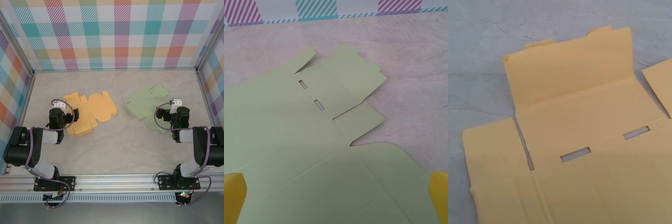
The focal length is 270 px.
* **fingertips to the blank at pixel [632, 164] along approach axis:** 2.7 inches
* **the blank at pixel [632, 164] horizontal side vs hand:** right
